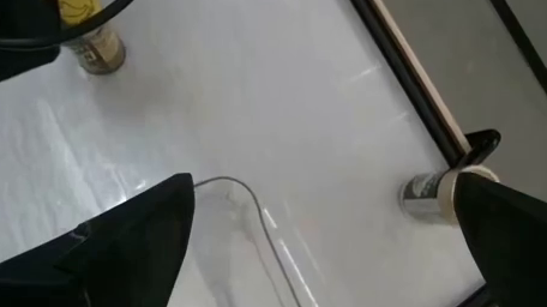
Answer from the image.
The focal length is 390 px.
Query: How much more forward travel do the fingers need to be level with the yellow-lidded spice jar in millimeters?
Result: 272 millimeters.
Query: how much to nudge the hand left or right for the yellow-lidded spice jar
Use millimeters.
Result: 197 millimeters left.
